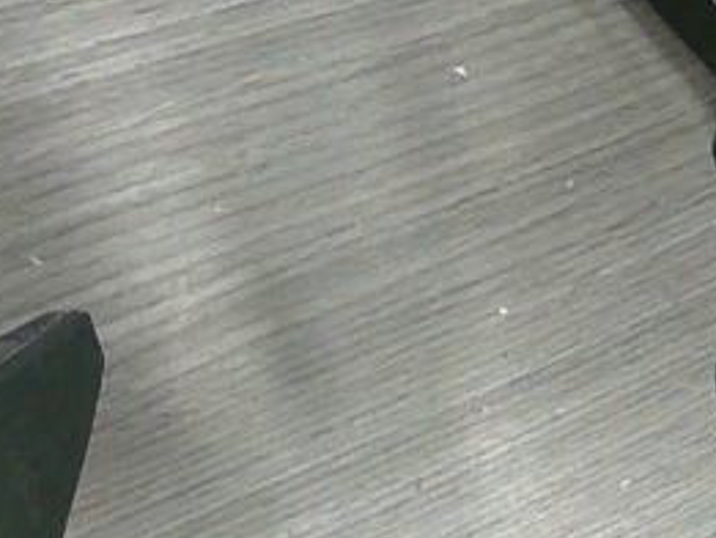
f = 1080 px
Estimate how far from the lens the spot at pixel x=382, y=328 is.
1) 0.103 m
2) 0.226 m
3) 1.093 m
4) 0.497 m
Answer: 2
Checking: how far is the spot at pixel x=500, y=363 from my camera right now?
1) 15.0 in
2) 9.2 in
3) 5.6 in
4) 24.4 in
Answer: 2
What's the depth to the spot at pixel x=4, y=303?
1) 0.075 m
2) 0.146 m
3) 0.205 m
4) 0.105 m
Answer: 3
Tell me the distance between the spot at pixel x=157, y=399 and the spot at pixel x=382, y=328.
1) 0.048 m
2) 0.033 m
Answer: 1
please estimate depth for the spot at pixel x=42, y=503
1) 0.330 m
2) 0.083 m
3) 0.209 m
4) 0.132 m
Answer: 4
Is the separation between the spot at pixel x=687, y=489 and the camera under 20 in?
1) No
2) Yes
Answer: 2
